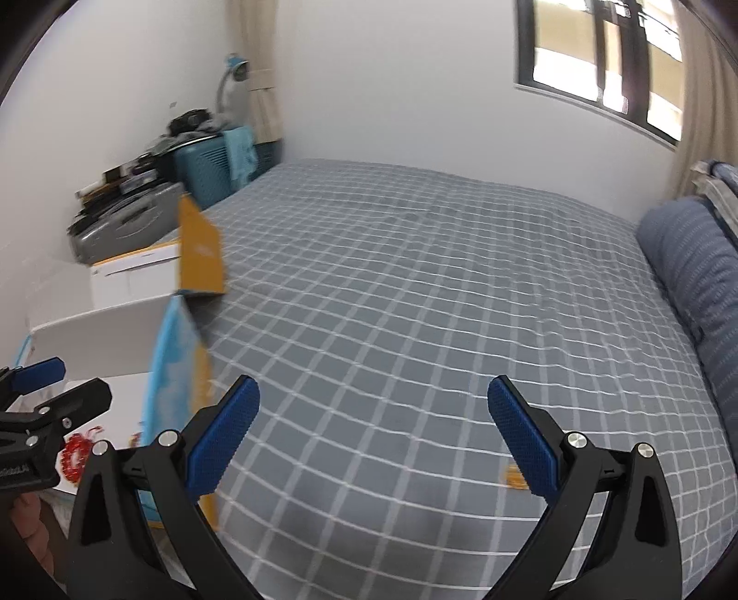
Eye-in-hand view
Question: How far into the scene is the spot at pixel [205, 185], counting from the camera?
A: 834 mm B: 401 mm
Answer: A

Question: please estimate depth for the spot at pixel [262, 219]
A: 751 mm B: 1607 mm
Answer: A

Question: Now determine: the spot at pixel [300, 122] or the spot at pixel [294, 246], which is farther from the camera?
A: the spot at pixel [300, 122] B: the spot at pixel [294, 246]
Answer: A

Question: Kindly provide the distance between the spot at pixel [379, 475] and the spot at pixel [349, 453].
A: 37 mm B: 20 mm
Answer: A

